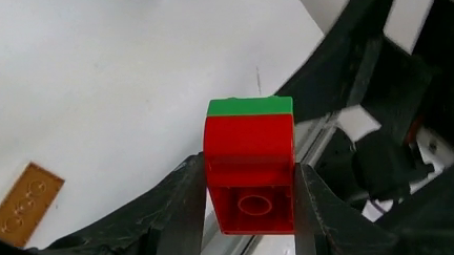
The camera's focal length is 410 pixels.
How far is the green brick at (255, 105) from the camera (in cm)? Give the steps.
True size ≈ 3.1 cm
Opposite edges: (208, 107), (292, 105)
Size in pixels = √((292 − 208)² + (107 − 105)²) = 84 px
Depth = focal length × true size ÷ size in pixels = 410 × 3.1 ÷ 84 = 15.1 cm
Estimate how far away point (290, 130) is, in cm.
14.5
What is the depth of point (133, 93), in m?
0.438
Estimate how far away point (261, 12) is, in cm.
64.9
